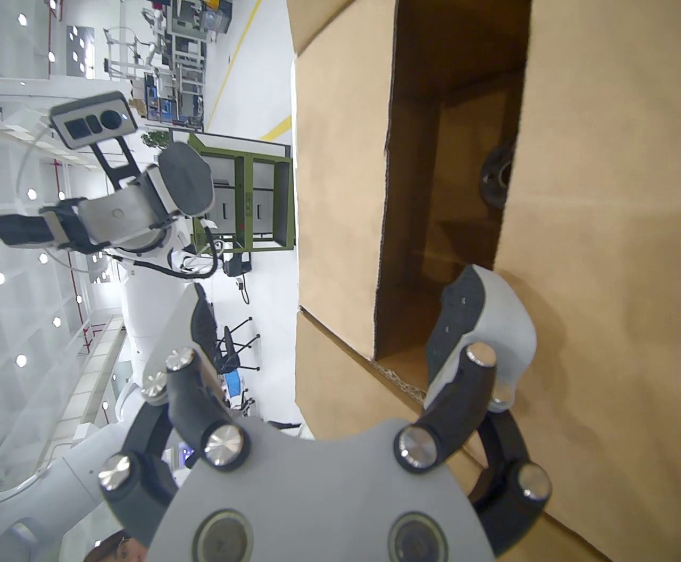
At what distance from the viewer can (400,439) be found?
5.4 centimetres

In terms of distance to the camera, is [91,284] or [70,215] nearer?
[70,215]

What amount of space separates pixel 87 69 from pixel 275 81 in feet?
16.348

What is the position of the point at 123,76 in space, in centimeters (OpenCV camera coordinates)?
(-373.8, -354.2, 433.6)

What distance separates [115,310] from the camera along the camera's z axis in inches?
221.14

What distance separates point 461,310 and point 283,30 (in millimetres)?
2783

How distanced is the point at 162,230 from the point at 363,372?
0.867 feet

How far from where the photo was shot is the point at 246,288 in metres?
3.659

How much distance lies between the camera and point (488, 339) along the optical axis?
7.3cm

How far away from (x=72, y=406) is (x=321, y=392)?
6.740 metres

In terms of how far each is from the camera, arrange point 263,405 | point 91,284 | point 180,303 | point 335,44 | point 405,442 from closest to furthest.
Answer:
point 405,442 < point 180,303 < point 335,44 < point 263,405 < point 91,284

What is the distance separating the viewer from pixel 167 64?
4.160 m

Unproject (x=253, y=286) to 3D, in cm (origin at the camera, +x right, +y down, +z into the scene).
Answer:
(-97.2, 22.0, 332.6)

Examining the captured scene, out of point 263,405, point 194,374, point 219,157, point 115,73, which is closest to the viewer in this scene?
point 194,374

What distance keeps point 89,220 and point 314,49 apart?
223 mm

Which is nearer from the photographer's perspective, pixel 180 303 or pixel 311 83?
pixel 180 303

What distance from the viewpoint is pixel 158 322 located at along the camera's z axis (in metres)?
0.356

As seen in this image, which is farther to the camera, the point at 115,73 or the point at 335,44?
the point at 115,73

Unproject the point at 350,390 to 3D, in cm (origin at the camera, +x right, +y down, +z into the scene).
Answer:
(1.8, 9.5, 19.5)

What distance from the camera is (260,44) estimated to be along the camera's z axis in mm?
2414

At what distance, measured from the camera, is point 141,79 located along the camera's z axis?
4326mm

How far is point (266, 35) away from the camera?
2268 millimetres

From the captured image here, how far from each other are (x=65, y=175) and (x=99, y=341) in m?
3.640
